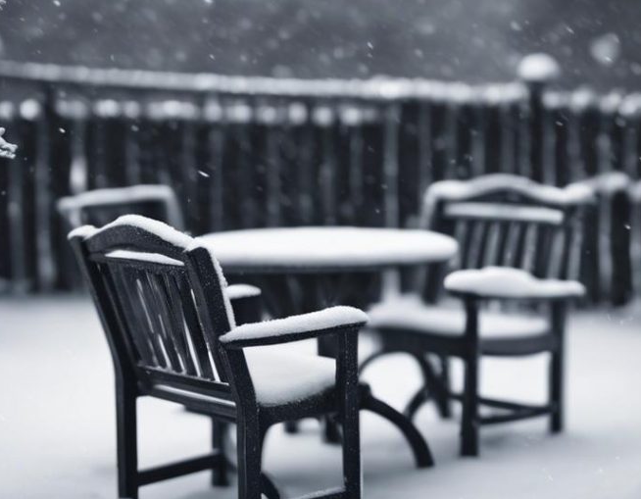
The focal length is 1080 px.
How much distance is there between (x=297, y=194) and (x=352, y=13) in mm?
9404

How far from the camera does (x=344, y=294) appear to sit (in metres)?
4.29

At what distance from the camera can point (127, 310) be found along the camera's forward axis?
11.4ft

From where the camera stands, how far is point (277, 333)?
9.97 feet

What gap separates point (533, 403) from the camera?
5149 millimetres

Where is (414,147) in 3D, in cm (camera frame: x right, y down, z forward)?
(67, -72, 765)

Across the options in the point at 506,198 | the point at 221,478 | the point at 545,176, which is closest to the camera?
the point at 221,478

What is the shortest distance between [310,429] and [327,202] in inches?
125

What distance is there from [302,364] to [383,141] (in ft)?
14.4

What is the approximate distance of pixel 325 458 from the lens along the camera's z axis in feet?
14.2

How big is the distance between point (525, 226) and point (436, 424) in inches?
41.1

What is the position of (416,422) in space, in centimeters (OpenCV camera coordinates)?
(44, 79, 494)

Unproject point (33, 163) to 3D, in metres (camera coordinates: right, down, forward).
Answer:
(-2.10, -0.63, 7.89)

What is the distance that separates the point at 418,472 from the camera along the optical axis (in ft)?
13.3

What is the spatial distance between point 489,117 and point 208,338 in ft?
15.9

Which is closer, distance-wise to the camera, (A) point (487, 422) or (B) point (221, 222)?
(A) point (487, 422)

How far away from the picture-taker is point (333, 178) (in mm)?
7796

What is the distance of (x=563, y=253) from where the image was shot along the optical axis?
507 cm

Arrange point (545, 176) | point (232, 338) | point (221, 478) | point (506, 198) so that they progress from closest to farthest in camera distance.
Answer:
point (232, 338) → point (221, 478) → point (506, 198) → point (545, 176)

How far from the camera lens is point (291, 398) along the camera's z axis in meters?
3.22

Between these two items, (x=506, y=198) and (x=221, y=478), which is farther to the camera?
(x=506, y=198)

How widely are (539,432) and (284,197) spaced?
3.57 m

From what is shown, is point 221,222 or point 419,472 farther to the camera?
point 221,222
